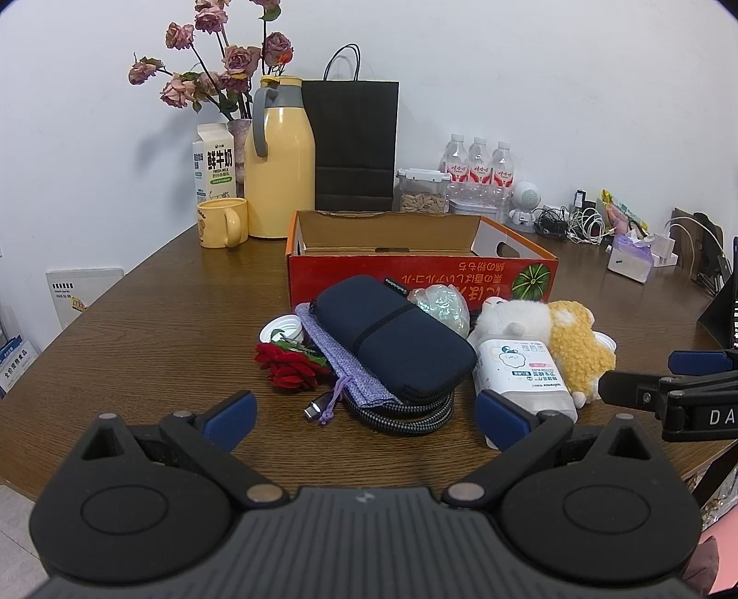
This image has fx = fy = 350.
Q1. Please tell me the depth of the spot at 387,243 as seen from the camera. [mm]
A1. around 575 mm

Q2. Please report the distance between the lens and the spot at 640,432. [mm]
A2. around 69 mm

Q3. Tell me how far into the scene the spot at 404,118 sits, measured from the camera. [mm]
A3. around 750 mm

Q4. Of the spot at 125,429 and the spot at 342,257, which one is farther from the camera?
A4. the spot at 342,257

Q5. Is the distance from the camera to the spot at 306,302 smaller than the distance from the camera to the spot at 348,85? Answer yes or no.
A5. yes

